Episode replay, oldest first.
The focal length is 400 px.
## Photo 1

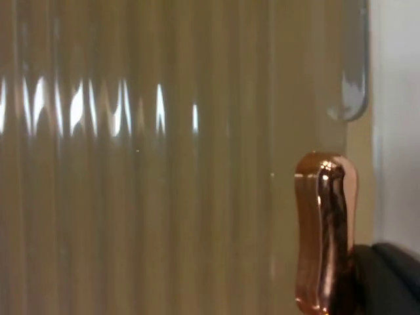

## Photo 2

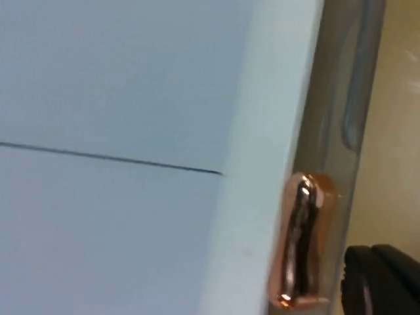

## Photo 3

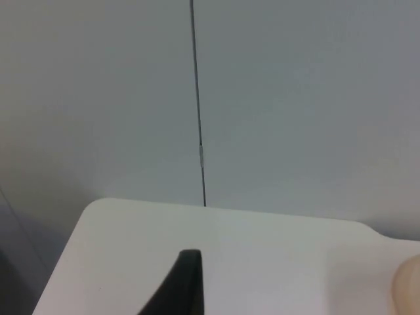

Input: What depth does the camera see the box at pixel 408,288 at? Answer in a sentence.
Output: From the viewpoint of this photo, the box at pixel 408,288 is 455 millimetres away.
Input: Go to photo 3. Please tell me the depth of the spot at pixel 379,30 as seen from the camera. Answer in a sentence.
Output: Seen from the camera, the spot at pixel 379,30 lies at a depth of 448 millimetres.
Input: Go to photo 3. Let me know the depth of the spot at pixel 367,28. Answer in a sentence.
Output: Relative to the camera, the spot at pixel 367,28 sits at a depth of 449 millimetres.
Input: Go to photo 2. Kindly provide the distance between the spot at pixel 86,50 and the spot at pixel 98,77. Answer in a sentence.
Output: The real-world distance between the spot at pixel 86,50 and the spot at pixel 98,77 is approximately 25 millimetres.
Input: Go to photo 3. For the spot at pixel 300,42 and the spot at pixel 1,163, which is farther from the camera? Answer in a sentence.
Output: Of the two, the spot at pixel 300,42 and the spot at pixel 1,163, the farther is the spot at pixel 1,163.
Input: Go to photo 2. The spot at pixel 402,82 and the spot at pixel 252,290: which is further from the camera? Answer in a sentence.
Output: Of the spot at pixel 402,82 and the spot at pixel 252,290, the one farther from the camera is the spot at pixel 252,290.
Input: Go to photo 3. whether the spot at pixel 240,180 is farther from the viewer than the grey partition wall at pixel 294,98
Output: yes
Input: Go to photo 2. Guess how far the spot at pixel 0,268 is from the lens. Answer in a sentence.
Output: Seen from the camera, the spot at pixel 0,268 lies at a depth of 350 millimetres.
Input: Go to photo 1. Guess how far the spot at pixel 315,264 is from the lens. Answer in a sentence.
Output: From the lens, the spot at pixel 315,264 is about 124 millimetres away.
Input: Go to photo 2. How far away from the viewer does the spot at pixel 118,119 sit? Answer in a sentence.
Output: Looking through the camera, the spot at pixel 118,119 is about 377 millimetres away.
